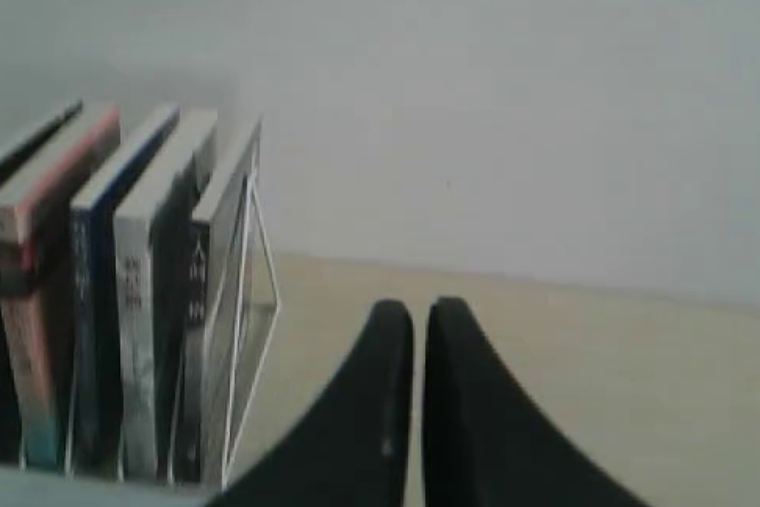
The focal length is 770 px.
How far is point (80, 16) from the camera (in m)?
0.649
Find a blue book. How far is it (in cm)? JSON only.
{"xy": [96, 276], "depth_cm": 42.9}
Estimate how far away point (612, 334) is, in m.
0.667
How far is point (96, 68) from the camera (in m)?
0.672
